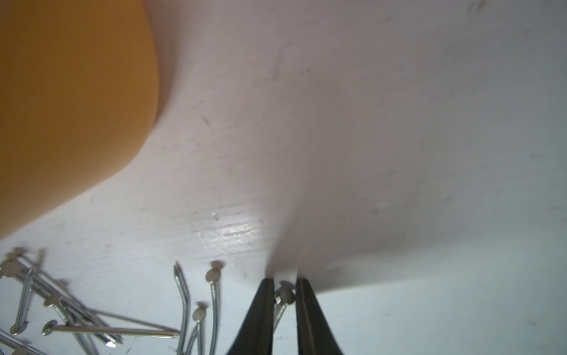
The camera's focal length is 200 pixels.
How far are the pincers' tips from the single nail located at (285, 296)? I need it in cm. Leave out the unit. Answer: 0.7
